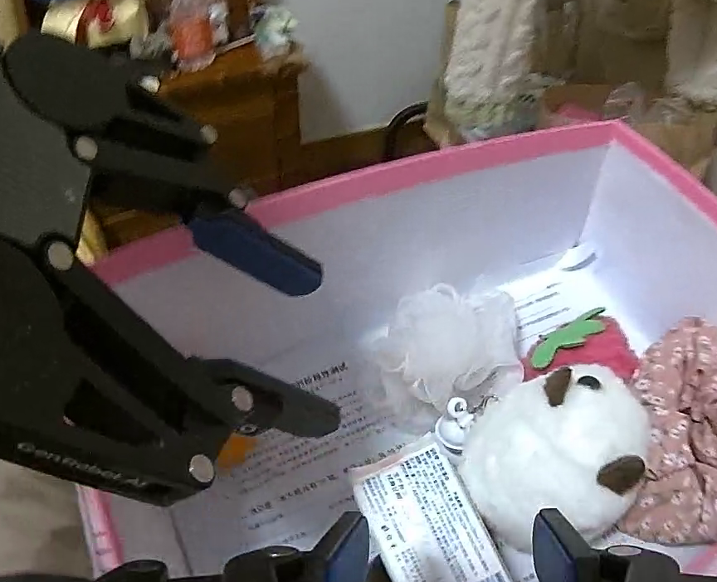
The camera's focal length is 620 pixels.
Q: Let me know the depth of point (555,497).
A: Roughly 0.208m from the viewpoint.
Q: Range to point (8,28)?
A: I'd say 0.880m.
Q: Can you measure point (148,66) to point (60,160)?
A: Looks like 0.865m.
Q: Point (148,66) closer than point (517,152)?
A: No
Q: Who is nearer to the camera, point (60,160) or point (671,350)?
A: Point (60,160) is the nearer one.
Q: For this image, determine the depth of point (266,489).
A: Close to 0.273m.
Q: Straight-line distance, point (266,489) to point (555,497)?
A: Just about 0.133m.
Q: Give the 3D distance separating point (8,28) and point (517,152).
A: Straight line: 0.992m.
